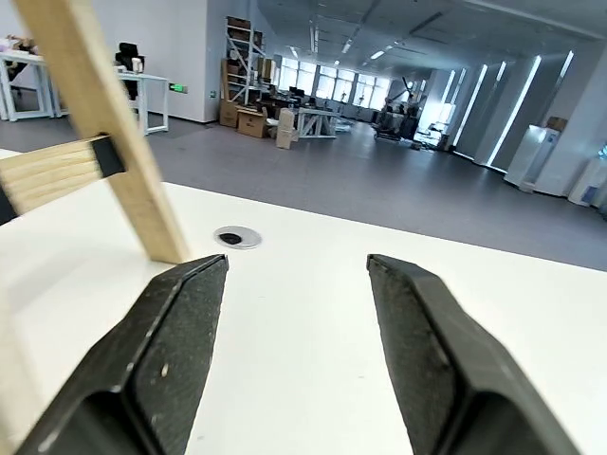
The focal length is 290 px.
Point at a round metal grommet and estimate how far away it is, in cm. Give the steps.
Pixel: (237, 237)
Opposite edges: (213, 237), (261, 237)
Size in the image = 261 - 213 = 48 px
True size ~ 5.7 cm
Depth = focal length * true size / size in the image = 290 * 5.7 / 48 = 34.4 cm
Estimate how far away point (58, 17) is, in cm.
15.7
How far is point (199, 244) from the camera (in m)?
0.325
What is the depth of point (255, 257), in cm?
32.1
